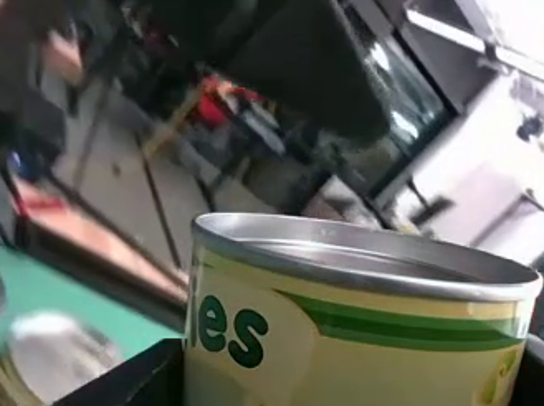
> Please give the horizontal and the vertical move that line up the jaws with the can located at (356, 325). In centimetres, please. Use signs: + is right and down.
(-0.4, -2.2)
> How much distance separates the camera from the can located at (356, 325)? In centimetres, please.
7.7
